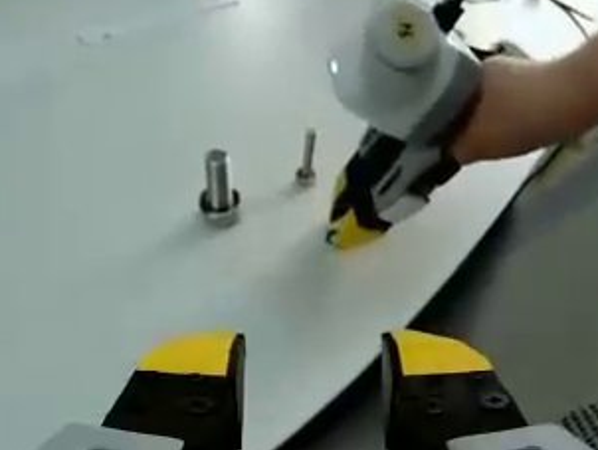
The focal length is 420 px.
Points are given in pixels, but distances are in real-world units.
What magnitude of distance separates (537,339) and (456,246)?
114 millimetres

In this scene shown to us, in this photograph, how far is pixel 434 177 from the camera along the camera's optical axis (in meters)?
0.26

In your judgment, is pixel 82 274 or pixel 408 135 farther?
pixel 82 274

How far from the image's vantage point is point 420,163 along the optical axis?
253 millimetres

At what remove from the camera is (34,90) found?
46.3 cm

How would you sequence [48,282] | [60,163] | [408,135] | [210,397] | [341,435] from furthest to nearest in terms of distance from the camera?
[60,163] → [48,282] → [341,435] → [408,135] → [210,397]

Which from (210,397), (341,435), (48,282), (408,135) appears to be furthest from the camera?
(48,282)

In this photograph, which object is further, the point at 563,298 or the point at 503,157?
the point at 563,298

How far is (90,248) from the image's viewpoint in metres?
0.32

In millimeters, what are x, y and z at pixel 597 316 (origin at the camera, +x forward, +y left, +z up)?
(295, -256, -92)

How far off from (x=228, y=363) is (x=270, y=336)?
206 mm

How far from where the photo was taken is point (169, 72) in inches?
20.04

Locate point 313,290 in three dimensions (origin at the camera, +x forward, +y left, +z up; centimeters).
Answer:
(32.4, -1.1, -5.1)

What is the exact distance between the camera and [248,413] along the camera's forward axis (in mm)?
258

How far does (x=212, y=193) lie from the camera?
0.33 metres

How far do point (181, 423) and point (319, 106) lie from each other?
449 millimetres

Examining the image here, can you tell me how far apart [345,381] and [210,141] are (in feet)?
0.90

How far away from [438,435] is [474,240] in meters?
0.33

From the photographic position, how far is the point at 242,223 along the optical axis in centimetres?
36.0

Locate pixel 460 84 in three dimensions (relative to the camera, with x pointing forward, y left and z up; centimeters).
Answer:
(21.2, -9.0, 7.5)

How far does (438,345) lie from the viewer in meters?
0.10

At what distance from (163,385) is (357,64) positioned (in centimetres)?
18.6

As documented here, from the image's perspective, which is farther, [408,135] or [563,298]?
[563,298]
